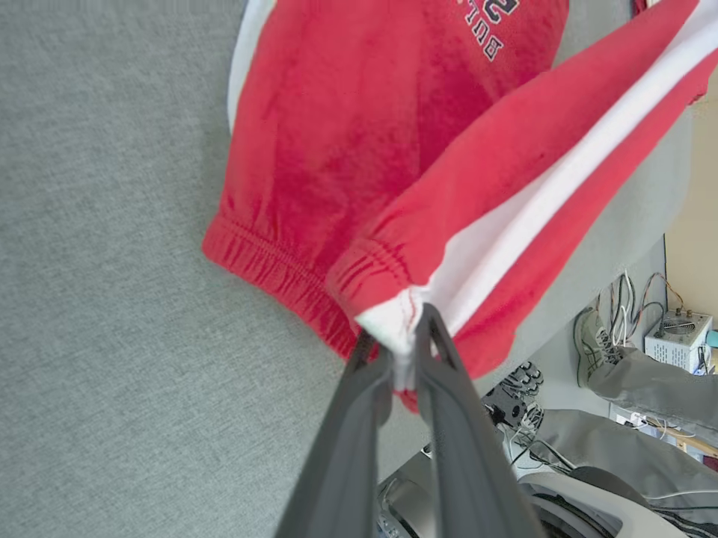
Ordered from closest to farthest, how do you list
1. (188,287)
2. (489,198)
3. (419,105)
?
(489,198)
(188,287)
(419,105)

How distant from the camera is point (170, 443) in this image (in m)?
0.18

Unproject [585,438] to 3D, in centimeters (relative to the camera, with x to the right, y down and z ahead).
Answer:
(24.1, 18.1, 37.0)

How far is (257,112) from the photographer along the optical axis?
0.17 meters

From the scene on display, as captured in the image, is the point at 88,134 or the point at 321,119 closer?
the point at 88,134

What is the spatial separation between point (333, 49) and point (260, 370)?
16.2cm

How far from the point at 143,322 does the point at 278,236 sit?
66 millimetres

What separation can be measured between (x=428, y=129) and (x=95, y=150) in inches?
6.04

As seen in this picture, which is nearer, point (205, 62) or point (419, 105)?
point (205, 62)

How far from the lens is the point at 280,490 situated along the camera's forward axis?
208mm

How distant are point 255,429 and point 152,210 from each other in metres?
0.12

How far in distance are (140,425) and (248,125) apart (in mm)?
141

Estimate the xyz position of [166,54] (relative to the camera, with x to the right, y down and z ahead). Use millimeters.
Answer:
(-79, -89, 153)

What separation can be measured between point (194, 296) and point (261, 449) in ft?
0.30

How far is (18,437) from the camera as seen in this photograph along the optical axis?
15.2 cm

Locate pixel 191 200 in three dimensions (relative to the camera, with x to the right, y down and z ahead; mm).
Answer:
(-72, -30, 163)

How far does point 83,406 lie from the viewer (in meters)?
0.16

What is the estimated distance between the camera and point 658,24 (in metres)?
0.14

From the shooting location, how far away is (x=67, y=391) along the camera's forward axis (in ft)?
0.51

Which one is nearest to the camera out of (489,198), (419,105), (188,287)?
(489,198)

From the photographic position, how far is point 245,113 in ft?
0.54

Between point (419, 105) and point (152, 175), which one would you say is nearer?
point (152, 175)

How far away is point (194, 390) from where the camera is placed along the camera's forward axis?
7.00 inches
